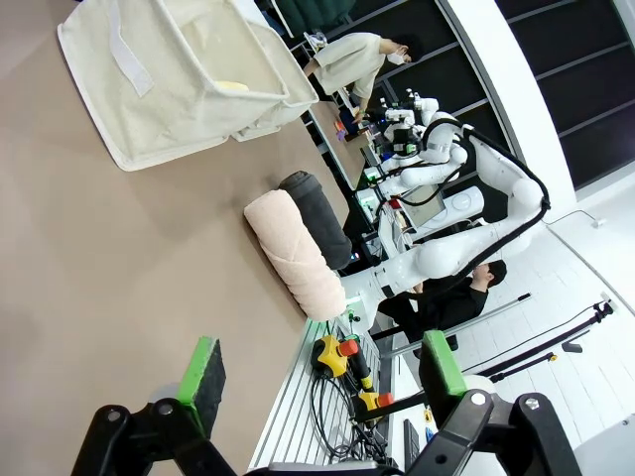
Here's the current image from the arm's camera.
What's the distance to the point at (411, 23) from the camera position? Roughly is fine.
Approximately 3.9 m.
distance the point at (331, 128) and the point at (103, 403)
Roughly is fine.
Approximately 2.2 m.
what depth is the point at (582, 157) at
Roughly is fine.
Approximately 3.6 m.
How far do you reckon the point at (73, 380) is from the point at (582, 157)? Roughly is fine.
Approximately 5.1 m.
